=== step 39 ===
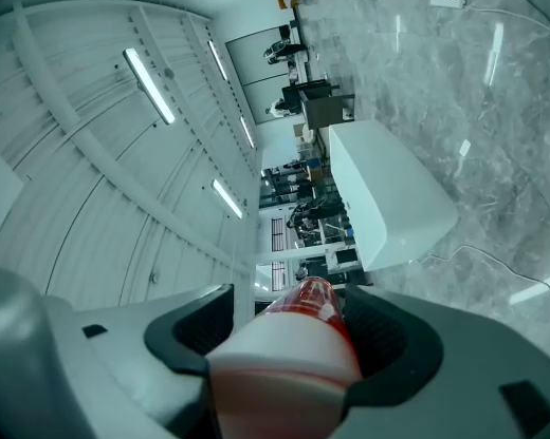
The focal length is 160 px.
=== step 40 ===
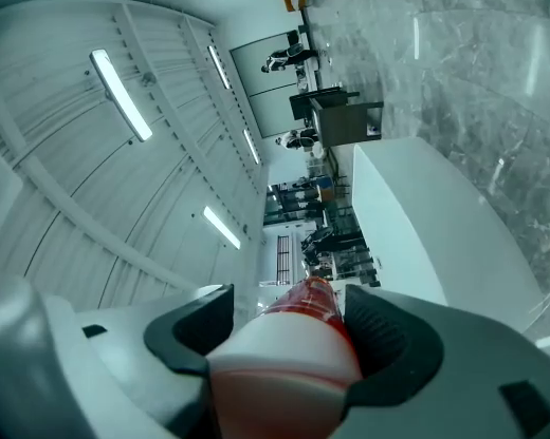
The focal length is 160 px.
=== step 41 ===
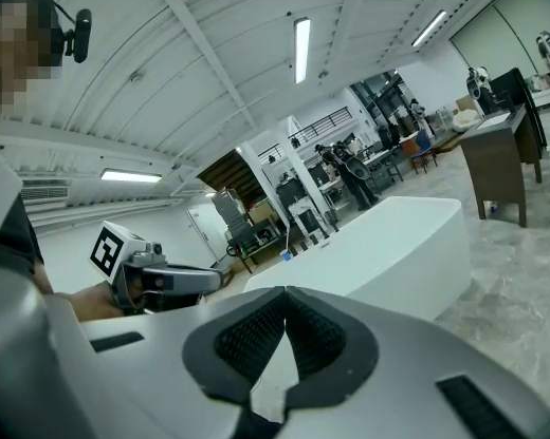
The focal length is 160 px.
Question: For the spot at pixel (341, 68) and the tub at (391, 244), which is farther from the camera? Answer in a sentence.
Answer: Comparing the tub at (391, 244) and the spot at pixel (341, 68), the more distant object is the spot at pixel (341, 68).

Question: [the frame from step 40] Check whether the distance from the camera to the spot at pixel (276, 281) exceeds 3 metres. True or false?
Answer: true

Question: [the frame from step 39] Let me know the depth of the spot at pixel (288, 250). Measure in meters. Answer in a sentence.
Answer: The distance from the camera to the spot at pixel (288, 250) is 3.94 metres.

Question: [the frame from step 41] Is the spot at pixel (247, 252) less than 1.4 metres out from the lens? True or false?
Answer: false

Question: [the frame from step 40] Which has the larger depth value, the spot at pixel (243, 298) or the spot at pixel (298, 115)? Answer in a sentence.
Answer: Looking at the spot at pixel (243, 298) and the spot at pixel (298, 115), the one further back is the spot at pixel (243, 298).

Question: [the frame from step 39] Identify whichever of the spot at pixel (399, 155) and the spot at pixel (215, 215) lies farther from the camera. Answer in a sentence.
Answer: From the camera's viewpoint, the farther of the spot at pixel (399, 155) and the spot at pixel (215, 215) is the spot at pixel (215, 215).

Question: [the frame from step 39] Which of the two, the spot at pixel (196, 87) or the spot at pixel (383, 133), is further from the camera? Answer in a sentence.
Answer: Of the spot at pixel (196, 87) and the spot at pixel (383, 133), the more remote from the camera is the spot at pixel (196, 87).

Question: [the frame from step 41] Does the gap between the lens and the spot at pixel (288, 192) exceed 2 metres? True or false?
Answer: true

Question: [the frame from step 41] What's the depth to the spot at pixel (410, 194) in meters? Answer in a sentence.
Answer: From where the picture was taken, the spot at pixel (410, 194) is about 2.10 metres away.

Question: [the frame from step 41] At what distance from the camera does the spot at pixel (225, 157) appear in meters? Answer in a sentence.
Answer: Relative to the camera, the spot at pixel (225, 157) sits at a depth of 3.90 metres.

